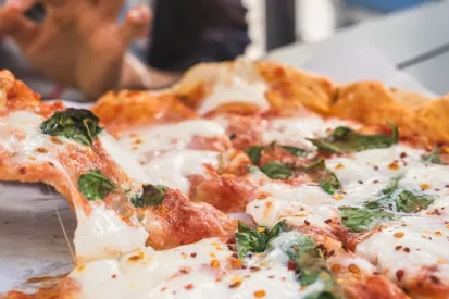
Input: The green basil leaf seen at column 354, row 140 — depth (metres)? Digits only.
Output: 0.479
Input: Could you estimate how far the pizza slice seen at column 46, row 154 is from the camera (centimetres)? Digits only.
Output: 38.5
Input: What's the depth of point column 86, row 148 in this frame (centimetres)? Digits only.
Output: 40.5
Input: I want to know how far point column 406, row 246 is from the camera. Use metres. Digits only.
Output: 0.368
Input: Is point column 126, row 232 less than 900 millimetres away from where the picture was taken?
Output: Yes
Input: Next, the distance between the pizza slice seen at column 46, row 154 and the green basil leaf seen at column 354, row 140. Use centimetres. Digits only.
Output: 17.2
